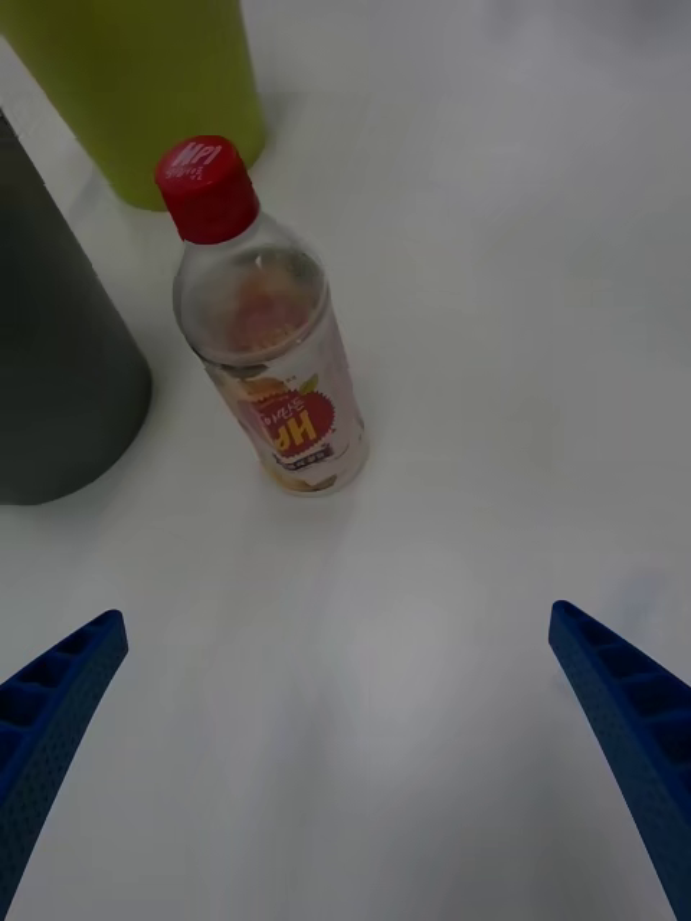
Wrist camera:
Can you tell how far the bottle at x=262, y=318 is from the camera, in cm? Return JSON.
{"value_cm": 22}
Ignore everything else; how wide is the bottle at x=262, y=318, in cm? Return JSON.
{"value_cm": 6}
